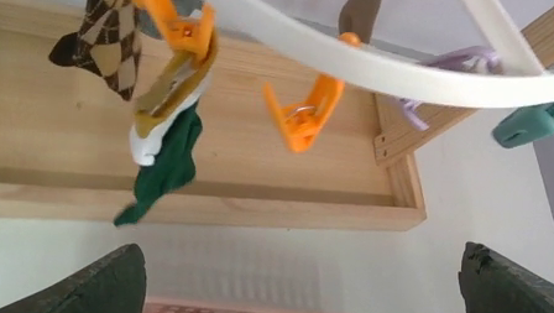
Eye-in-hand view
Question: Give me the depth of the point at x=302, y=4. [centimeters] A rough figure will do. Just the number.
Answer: 82

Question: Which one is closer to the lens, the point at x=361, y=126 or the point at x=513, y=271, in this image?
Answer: point at x=513, y=271

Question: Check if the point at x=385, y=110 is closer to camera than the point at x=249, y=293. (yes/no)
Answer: No

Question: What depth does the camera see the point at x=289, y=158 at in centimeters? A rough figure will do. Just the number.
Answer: 71

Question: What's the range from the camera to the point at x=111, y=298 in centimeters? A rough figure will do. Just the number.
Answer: 12

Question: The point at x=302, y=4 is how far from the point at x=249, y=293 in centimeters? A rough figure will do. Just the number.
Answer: 45

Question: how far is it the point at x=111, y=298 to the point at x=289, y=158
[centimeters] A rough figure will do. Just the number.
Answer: 59

